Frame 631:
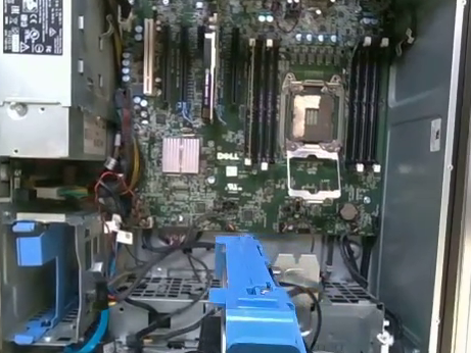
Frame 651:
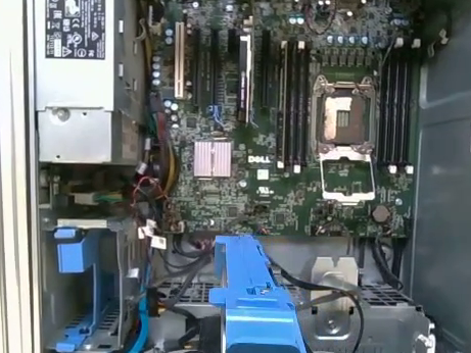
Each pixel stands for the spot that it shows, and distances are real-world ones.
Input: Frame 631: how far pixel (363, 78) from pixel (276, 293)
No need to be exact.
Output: 435 mm
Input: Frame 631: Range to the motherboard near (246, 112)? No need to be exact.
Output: 504 mm
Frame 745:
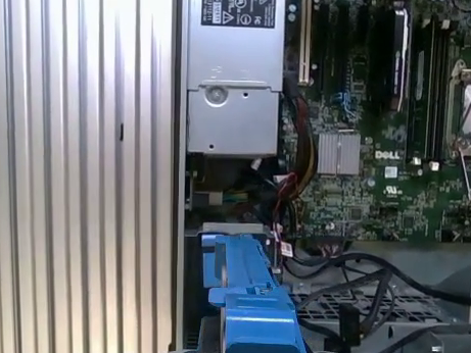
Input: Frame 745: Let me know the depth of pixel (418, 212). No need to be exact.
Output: 455 mm
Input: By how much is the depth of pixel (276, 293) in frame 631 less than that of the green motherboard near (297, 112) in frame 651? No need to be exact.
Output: 370 mm
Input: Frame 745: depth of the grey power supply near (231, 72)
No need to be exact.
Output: 293 mm
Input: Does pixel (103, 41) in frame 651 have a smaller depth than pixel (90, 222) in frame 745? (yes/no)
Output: yes
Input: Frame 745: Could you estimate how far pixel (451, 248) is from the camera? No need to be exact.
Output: 469 mm
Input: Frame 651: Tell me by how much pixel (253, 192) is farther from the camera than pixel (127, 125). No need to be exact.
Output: 100 mm
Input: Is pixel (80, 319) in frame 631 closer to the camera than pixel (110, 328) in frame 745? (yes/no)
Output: yes
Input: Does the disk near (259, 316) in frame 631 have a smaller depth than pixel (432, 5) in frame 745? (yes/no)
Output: yes
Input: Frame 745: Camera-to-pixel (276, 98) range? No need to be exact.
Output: 295 mm
